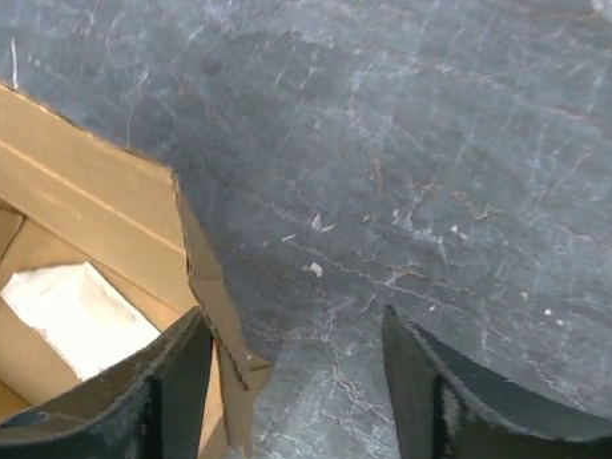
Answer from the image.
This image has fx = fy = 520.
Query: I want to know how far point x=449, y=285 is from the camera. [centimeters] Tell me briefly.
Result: Close to 26.4 centimeters.
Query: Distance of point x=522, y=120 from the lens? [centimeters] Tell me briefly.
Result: I'd say 27.6 centimeters.
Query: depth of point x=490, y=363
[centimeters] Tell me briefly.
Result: It's 25.2 centimeters away.
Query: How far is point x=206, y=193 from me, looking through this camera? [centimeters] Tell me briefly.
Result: Its depth is about 29.8 centimeters.
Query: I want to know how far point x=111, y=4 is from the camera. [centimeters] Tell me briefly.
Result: Looks like 33.8 centimeters.
